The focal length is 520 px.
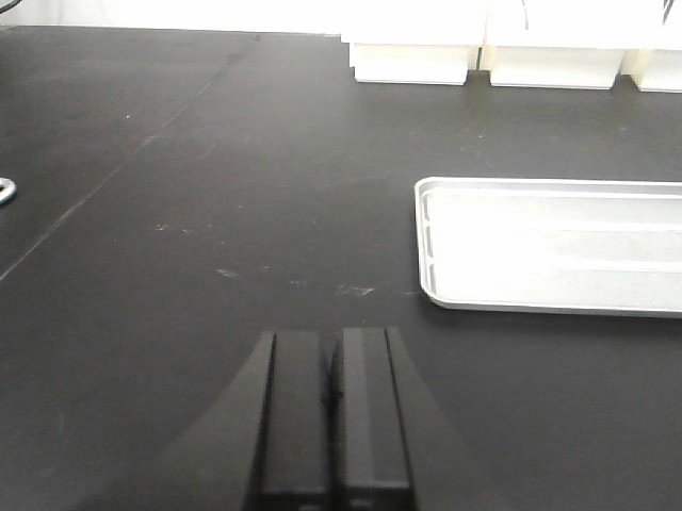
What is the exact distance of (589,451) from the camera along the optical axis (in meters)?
0.240

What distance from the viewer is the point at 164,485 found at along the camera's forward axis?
66 mm

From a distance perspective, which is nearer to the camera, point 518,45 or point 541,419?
point 541,419

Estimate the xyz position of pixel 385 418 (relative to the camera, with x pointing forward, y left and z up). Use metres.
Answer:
(0.085, -0.009, -0.030)

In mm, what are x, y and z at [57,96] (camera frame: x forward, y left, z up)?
(612, 316, 160)

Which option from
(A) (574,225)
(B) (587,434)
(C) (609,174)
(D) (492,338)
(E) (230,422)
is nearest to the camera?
(E) (230,422)

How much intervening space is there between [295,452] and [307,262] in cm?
27.5

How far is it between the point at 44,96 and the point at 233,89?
0.714 feet

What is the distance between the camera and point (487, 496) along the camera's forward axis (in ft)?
0.219

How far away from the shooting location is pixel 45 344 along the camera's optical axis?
300 millimetres

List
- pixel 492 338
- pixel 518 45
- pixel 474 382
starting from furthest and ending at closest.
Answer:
pixel 518 45 > pixel 492 338 > pixel 474 382

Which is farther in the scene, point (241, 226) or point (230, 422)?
point (241, 226)

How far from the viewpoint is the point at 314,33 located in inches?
32.01

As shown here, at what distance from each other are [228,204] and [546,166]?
0.875 ft

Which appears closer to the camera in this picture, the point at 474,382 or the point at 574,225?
the point at 474,382

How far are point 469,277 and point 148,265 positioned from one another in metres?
0.211

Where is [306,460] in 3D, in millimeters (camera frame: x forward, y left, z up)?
(78, 3, -33)

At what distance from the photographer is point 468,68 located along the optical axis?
60.0 cm

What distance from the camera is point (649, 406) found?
0.258 meters

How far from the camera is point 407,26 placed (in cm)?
57.1

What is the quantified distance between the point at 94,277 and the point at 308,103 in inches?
12.61

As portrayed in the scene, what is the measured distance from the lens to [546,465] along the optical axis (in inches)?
9.28

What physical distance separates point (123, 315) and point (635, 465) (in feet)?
0.909
